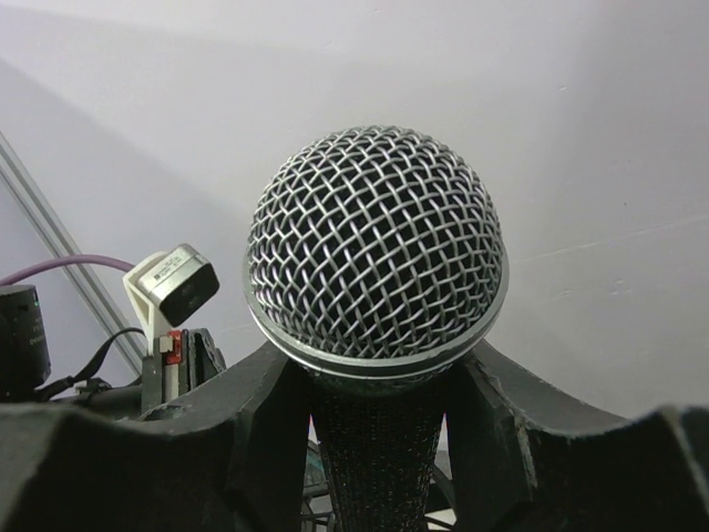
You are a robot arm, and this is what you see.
> Find the depth of the surface at (406, 344). In m, please.
It's roughly 0.078 metres from the lens.
> So how far away from us is the surface at (398, 115) in this picture in m?
0.511 metres or so.
> Find the distance between the surface at (104, 118) and the camera. In m, please.
That's 0.704 metres.
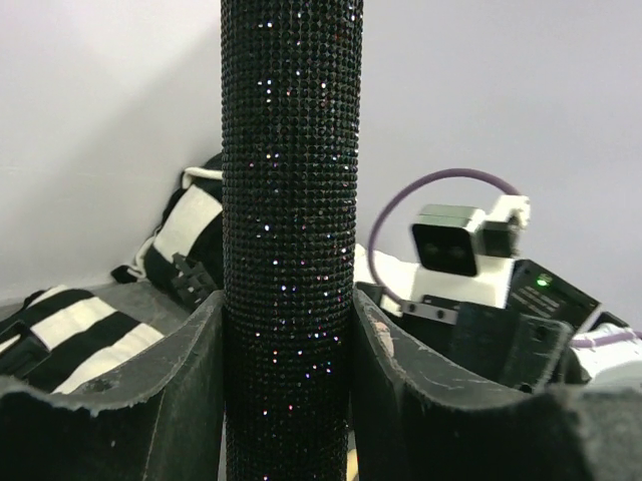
> Find the depth of the surface at (297, 143). In m, please.
It's roughly 0.106 metres from the lens.
> So how far away from us is the surface at (34, 212) in this picture in m?
0.691 metres or so.
> Find the distance between the surface at (195, 44) and the camera. In m, please.
That's 0.790 metres.
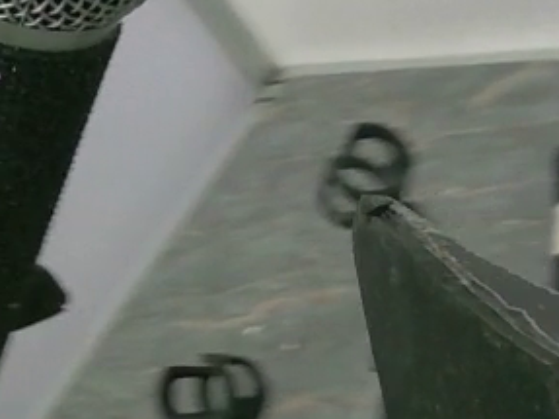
> Find the depth of the surface at (328, 386). In m, please.
It's roughly 0.653 metres from the lens.
> So how far away from us is the surface at (484, 225) in this picture in m?
0.674 metres or so.
> Find the distance between the surface at (371, 384) and the camera. In m, please.
That's 0.631 metres.
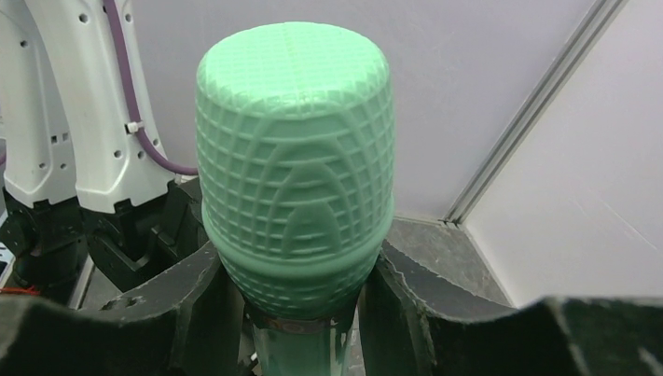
> Find the depth of the surface at (515, 248). In m, please.
It's roughly 0.825 metres from the lens.
> So how far away from us is the surface at (169, 127) in this picture in m?
0.709 metres or so.
> Find the distance between the surface at (500, 12) and the camera. In m, please.
That's 0.694 metres.
